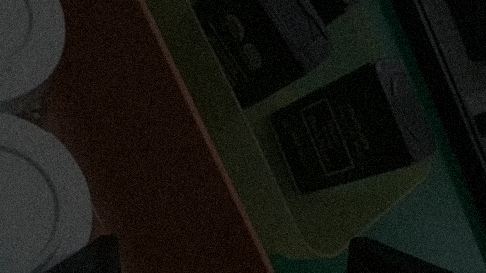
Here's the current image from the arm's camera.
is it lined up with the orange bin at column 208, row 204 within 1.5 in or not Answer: yes
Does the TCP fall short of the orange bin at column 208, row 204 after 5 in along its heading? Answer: no
